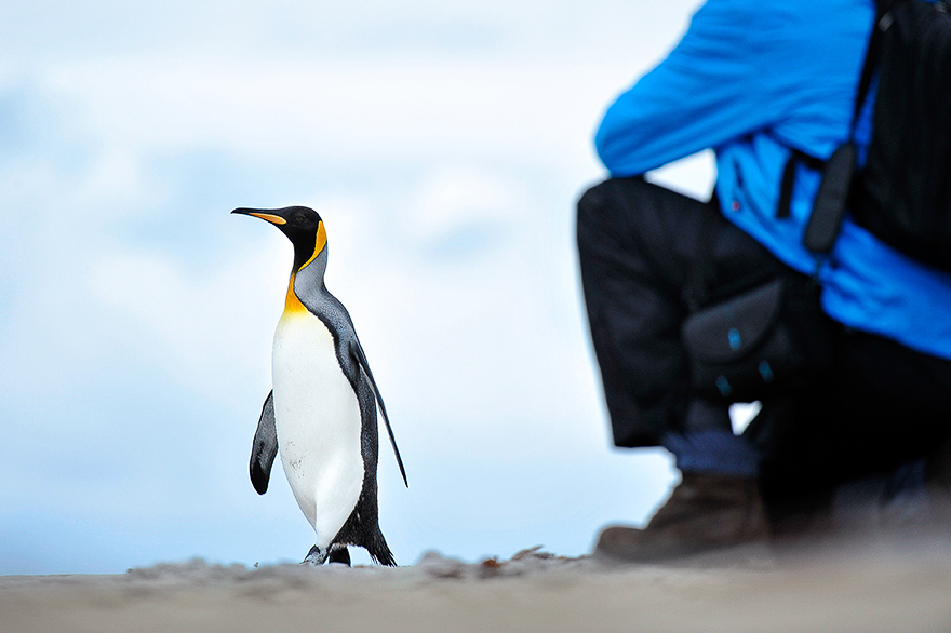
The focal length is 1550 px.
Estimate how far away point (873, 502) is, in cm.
240.5
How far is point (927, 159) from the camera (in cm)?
225.4
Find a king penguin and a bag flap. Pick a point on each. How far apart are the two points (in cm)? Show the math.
King penguin: at (322, 404), depth: about 353.5 cm
Bag flap: at (733, 325), depth: about 230.4 cm
Difference across the image: about 75.6 cm
Depth difference = 353.5 - 230.4 = 123.1 cm
Total distance = sqrt(difference across the image^2 + depth difference^2) = sqrt(75.6^2 + 123.1^2) = 144.5 cm
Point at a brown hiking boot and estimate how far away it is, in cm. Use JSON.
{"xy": [692, 522], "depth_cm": 237.8}
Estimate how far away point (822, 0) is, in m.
2.36
